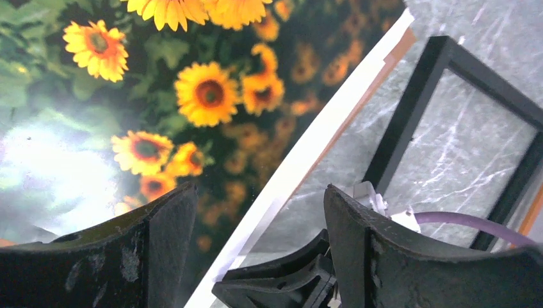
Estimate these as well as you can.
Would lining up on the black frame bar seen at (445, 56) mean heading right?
Yes.

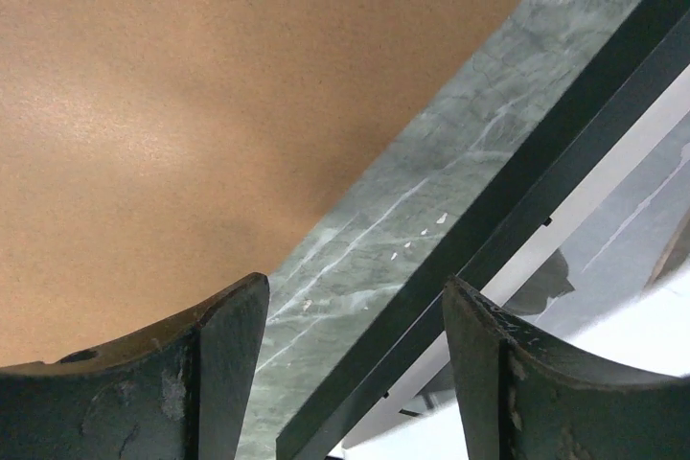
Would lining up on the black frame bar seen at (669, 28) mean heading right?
Yes.

